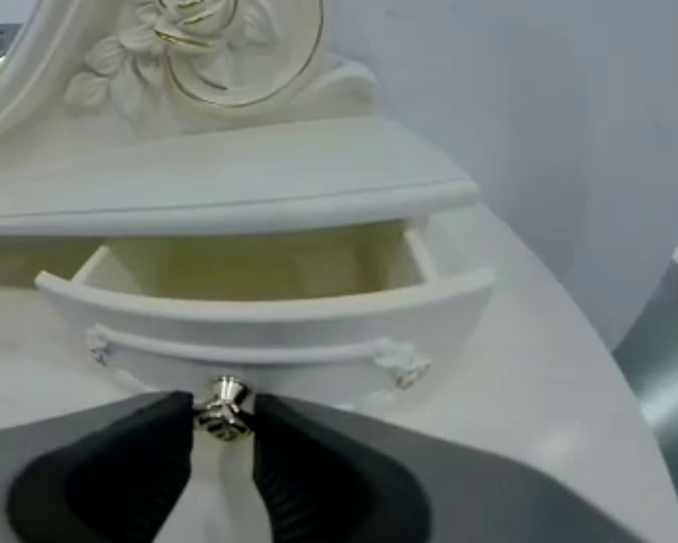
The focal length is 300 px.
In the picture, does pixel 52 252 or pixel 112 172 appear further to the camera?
pixel 52 252

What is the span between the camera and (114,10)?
13.0 centimetres

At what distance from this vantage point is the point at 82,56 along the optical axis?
0.14 m

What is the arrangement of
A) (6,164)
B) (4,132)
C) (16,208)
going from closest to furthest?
1. (16,208)
2. (4,132)
3. (6,164)

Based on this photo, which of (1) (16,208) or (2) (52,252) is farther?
(2) (52,252)

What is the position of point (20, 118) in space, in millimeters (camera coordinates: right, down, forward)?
(-273, -140, 147)

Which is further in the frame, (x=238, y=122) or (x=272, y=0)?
(x=238, y=122)

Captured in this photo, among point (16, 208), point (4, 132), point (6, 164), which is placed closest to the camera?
point (16, 208)

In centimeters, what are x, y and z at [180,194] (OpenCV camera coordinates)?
(-6.5, -3.3, 11.2)

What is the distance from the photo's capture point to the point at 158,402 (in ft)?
0.27

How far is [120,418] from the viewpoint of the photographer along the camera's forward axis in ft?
0.22

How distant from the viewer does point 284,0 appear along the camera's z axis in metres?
0.16

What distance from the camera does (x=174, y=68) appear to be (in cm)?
16.6

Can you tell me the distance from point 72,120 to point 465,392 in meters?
0.35

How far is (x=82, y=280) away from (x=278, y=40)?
197 mm

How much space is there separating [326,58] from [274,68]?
0.04 meters

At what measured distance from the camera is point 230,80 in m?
0.18

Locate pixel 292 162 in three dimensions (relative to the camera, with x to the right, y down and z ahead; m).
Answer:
(-0.021, -0.053, 0.141)

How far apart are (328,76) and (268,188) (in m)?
0.13

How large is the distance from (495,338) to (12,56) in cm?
41.2

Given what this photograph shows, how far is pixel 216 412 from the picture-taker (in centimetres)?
9.6

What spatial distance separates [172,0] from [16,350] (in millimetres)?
272

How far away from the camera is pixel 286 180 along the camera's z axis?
0.398ft
